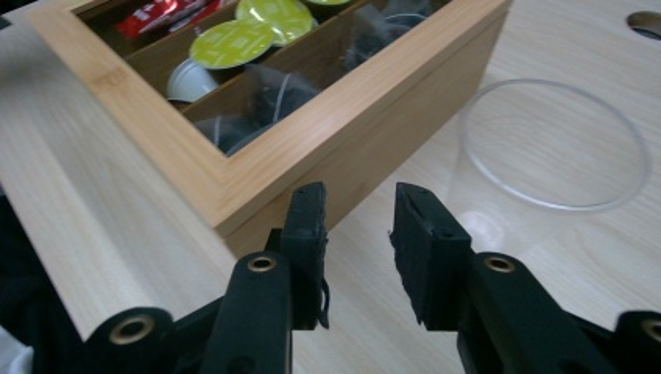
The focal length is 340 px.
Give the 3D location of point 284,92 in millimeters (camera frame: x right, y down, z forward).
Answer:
(-26, -53, 192)

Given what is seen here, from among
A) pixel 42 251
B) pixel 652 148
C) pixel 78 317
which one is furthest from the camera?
pixel 652 148

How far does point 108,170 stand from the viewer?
258 mm

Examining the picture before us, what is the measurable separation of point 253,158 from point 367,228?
102 mm

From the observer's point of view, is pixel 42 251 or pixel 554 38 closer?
pixel 42 251

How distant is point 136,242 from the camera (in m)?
0.224

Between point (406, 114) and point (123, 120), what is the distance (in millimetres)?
149

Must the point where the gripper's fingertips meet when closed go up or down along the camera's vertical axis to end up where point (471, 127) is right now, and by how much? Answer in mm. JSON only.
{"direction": "up", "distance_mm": 34}

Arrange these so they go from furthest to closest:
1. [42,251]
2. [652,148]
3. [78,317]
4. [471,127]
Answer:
[652,148] → [42,251] → [78,317] → [471,127]

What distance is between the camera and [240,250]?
0.493 feet

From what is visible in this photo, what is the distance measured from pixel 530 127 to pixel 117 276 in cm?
25.1

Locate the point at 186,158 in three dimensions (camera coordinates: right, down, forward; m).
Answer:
(-0.062, -0.012, 0.147)

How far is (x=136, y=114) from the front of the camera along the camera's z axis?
164 millimetres

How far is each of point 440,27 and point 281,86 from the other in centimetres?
9.7

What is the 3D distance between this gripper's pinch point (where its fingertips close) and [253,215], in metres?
0.052

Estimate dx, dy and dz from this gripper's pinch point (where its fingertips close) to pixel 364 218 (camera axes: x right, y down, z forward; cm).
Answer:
(1.4, 1.5, 11.3)

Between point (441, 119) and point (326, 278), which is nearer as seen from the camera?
point (326, 278)

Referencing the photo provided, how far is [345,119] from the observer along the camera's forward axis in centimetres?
15.7

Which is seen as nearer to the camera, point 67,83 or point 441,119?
point 441,119

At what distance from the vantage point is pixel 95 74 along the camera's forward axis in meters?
0.182

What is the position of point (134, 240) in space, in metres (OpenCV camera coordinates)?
(-0.130, 0.036, 0.225)

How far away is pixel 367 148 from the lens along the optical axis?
0.620 ft

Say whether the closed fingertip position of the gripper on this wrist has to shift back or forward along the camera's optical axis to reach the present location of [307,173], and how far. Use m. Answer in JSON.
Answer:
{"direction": "forward", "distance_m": 0.044}

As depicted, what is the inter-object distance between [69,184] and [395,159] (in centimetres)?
24.2

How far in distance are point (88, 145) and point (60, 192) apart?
0.045 metres

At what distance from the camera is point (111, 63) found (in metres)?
0.188

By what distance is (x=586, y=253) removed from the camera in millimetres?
205
